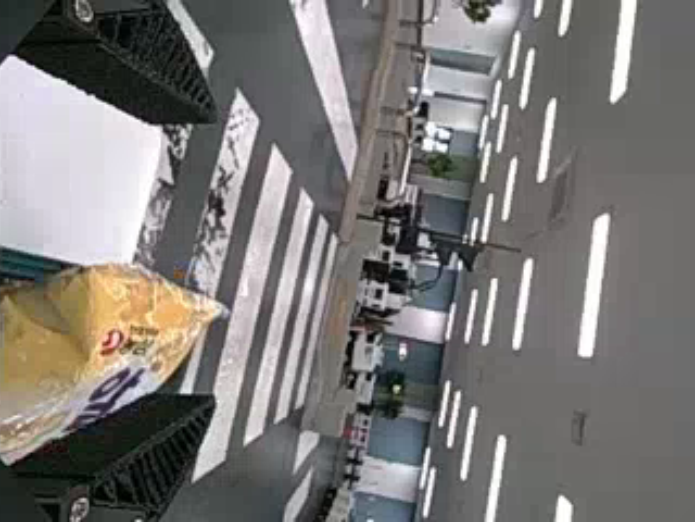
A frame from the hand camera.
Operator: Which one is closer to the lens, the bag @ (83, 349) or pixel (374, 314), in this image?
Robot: the bag @ (83, 349)
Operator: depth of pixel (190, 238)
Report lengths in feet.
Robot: approx. 7.8 feet
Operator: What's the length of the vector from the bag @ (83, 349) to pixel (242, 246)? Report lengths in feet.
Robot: approx. 9.4 feet
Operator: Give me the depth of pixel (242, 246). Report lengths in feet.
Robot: approx. 10.1 feet
